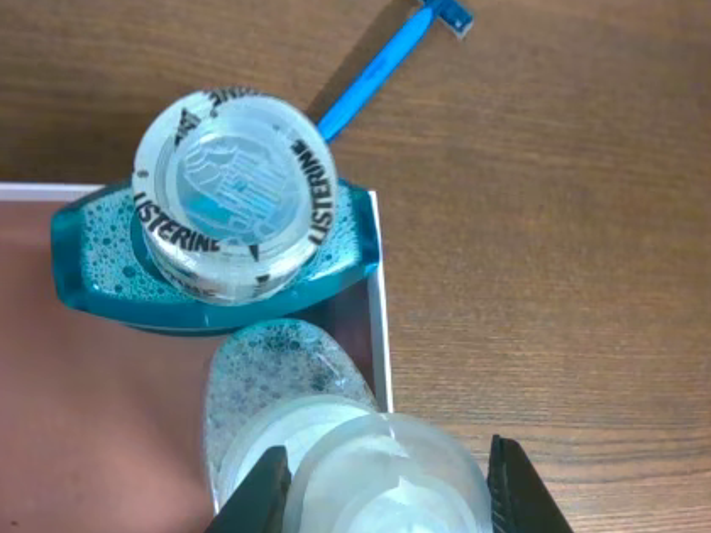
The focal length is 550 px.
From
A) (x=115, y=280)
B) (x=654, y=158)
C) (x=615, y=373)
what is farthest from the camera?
(x=654, y=158)

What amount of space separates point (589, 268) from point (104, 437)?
0.26 metres

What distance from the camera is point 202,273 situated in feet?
0.27

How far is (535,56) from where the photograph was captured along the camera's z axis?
0.32m

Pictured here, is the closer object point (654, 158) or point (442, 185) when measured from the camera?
point (442, 185)

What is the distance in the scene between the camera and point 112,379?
233 millimetres

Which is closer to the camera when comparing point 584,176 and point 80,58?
point 80,58

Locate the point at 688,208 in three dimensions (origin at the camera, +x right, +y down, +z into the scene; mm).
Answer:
(205, -35, 336)

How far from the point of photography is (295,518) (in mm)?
83

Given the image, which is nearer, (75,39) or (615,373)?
(75,39)

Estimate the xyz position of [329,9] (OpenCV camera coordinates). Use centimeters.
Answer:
(-1.4, -13.5, 29.0)

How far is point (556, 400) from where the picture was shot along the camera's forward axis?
29.0cm

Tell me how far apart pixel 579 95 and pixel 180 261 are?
308mm

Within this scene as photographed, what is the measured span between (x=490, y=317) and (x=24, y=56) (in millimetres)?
253

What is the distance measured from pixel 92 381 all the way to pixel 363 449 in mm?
184

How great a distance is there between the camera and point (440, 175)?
29.3 centimetres

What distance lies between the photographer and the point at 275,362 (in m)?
0.16

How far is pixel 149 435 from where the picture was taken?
0.766 feet

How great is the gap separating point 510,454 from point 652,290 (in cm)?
27.9

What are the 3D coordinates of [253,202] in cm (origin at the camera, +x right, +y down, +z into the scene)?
(-1.6, -1.0, 8.4)

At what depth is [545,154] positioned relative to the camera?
313mm

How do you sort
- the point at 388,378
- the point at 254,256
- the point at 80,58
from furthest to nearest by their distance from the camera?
the point at 80,58, the point at 388,378, the point at 254,256

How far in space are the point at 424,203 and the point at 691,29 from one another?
0.768 ft
